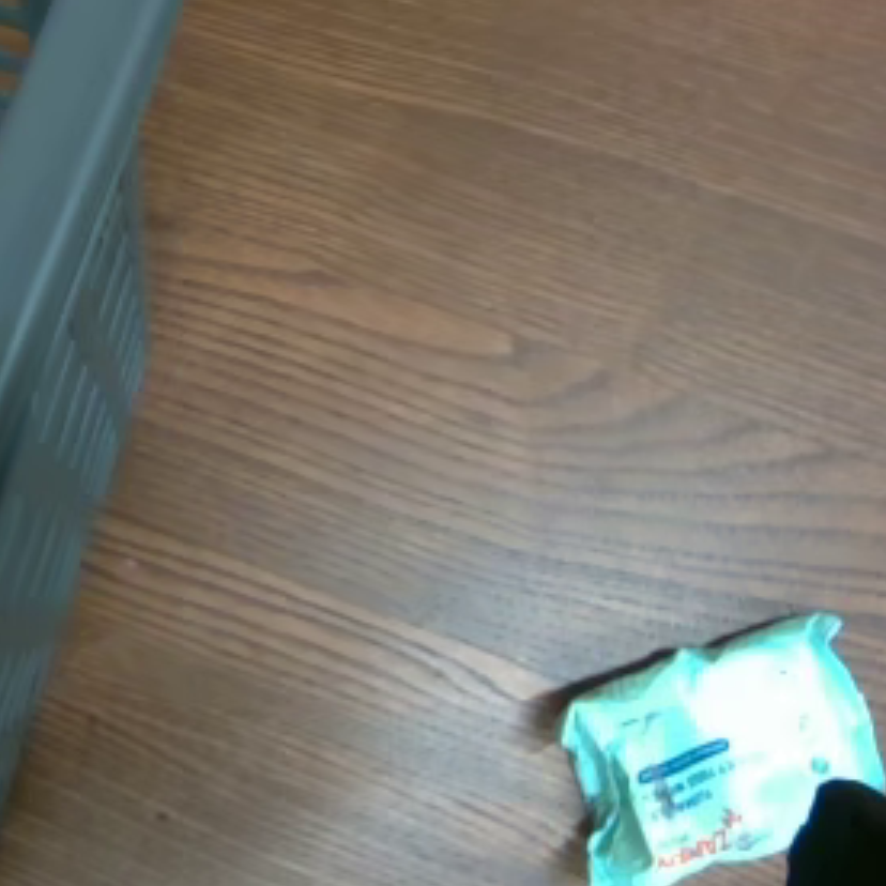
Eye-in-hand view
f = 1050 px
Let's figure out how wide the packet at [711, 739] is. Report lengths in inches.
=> about 2.9in
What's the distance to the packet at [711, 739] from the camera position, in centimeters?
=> about 36.6cm
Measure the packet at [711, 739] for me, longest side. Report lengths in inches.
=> about 4.2in
